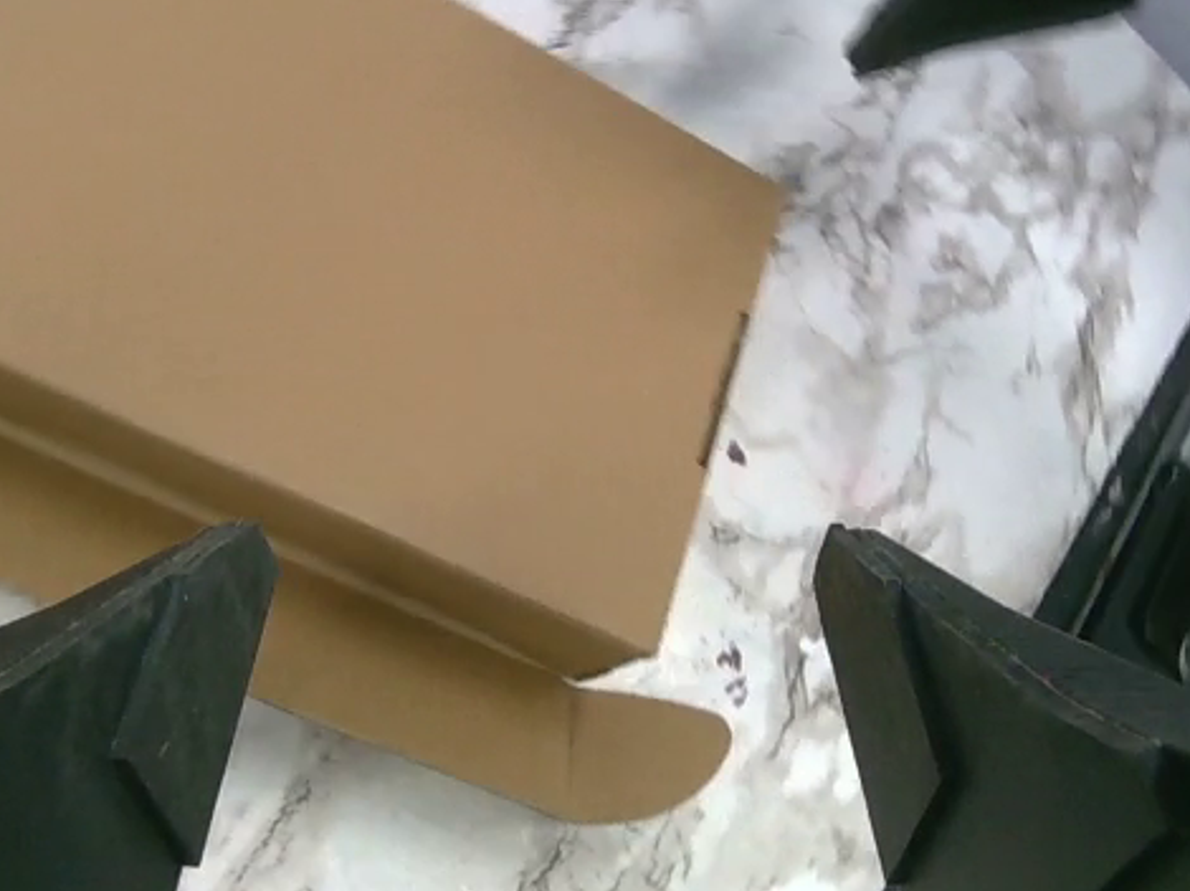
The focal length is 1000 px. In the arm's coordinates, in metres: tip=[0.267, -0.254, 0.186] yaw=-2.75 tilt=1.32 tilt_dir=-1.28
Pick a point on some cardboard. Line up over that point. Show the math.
Cardboard: pixel (175, 218)
Where the gripper would land: (359, 702)
Error right in the image ≈ -0.068 m
Error up in the image ≈ 0.116 m
Image right, in the arm's axes = (cos(yaw), sin(yaw)) = (cos(-2.75), sin(-2.75)) = (-0.924, -0.382)
Image up, in the arm's axes = (-sin(yaw), cos(yaw)) = (0.382, -0.924)
Move = error right · image right + error up · image up = -0.068 · (-0.924, -0.382) + 0.116 · (0.382, -0.924) = (0.107, -0.081) m
New position = tip + move = (0.267, -0.254) + (0.107, -0.081) = (0.374, -0.335) m
Length of the move = √(0.107² + (-0.081)²) = 0.134 m
Lined up to begin with (within 0.02 m)? 0.134 ≥ 0.02, so no
